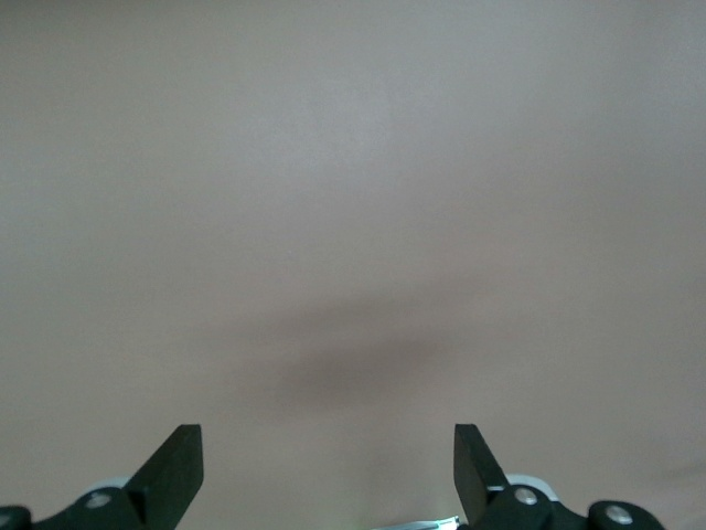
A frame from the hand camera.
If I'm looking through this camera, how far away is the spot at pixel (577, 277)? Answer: about 619 mm
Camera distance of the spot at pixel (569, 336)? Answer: about 633 mm
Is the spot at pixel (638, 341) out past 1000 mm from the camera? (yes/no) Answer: no
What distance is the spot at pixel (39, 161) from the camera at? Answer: about 575 mm
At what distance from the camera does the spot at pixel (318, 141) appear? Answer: about 580 mm
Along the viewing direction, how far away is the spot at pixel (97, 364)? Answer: about 623 mm
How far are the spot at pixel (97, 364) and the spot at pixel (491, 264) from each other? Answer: about 593 mm
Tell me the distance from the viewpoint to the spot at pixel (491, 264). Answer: about 613 mm
